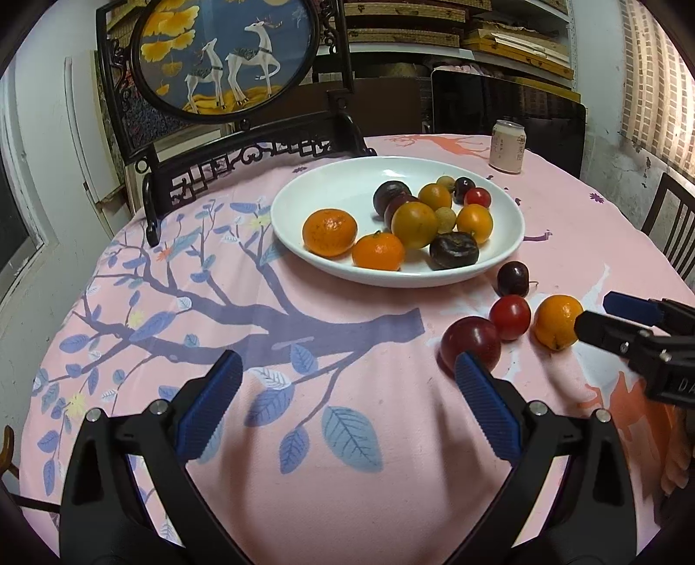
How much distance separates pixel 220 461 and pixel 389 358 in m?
0.12

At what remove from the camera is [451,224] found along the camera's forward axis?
0.23 meters

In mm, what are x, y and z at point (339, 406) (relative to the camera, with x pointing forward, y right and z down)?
(140, -5, 75)

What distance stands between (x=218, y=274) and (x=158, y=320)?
7.5cm

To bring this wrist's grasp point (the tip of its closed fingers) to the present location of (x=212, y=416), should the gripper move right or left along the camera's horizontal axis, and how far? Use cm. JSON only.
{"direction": "left", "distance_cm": 4.8}

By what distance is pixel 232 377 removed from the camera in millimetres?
100

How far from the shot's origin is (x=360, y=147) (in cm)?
42.7

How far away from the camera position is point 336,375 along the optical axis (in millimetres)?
156

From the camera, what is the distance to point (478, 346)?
0.13 m

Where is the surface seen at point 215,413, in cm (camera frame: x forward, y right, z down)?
(8.0, -4.8, 5.1)

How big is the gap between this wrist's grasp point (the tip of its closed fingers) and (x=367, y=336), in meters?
0.05

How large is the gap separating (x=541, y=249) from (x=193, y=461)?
1.140 ft

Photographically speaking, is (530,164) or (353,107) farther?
(353,107)

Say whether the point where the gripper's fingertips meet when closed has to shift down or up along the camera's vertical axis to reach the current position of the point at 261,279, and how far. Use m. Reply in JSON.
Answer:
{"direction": "up", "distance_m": 0.031}

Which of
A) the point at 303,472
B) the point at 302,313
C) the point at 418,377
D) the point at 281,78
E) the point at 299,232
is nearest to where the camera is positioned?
the point at 303,472

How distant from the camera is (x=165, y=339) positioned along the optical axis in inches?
7.19

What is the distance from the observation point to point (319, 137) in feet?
1.42

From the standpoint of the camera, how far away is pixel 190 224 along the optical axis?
1.063ft

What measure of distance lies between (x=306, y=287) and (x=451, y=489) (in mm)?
177

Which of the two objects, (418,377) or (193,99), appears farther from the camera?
(193,99)

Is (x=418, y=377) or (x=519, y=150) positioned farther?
(x=519, y=150)

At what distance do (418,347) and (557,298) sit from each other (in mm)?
105

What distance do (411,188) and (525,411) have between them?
1.001ft

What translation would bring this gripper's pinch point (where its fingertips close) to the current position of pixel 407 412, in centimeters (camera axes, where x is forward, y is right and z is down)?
(0.3, 3.4, 4.2)

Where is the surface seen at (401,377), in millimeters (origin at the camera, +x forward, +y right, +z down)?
(151, 32, 61)

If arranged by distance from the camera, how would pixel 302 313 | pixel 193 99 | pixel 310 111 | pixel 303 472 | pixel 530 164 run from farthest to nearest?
pixel 310 111, pixel 530 164, pixel 193 99, pixel 302 313, pixel 303 472

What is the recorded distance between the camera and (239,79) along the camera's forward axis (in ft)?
0.99
